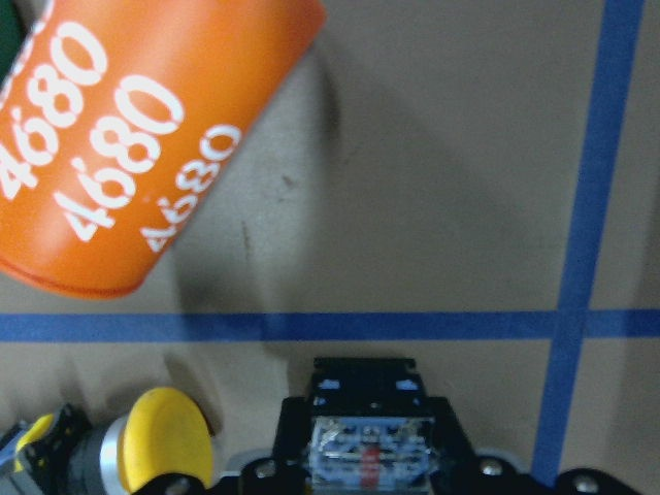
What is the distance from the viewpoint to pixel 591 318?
16.0cm

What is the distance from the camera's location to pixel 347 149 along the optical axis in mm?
145

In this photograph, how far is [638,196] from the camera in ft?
0.484

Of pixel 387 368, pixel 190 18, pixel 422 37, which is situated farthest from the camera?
pixel 387 368

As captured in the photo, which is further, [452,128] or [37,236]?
[452,128]

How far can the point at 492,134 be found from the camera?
0.468 feet

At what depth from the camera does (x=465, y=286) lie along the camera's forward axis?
0.158 m

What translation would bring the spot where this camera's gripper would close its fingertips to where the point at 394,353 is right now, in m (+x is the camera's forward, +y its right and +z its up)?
(0.005, 0.009, 0.022)

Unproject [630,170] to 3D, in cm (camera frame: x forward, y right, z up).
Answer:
(14.5, 9.0, 2.3)

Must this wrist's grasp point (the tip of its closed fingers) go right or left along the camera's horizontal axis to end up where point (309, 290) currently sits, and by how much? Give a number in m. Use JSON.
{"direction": "left", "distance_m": 0.020}

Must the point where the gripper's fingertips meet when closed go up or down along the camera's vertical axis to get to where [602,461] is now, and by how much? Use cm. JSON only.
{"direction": "down", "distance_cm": 2.2}

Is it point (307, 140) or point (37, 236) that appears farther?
point (307, 140)

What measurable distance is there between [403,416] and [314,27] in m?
0.106

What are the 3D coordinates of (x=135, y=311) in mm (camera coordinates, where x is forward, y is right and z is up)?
(162, -68, -22)

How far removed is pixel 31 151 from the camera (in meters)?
0.104

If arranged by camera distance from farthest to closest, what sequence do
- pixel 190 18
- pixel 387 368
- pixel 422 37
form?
pixel 387 368 > pixel 422 37 > pixel 190 18

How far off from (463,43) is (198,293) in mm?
113

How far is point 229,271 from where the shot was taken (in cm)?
15.7

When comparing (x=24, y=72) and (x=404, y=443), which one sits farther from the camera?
(x=404, y=443)

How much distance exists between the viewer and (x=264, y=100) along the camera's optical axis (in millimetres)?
114

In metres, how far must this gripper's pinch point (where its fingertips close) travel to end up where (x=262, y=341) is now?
0.045

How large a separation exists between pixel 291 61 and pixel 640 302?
136 millimetres

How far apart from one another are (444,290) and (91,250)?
0.105m

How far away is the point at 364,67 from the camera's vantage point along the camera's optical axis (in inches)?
5.41

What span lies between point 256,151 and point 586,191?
0.102 metres

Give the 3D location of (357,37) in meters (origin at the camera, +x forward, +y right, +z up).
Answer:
(0.135, 0.006, 0.059)
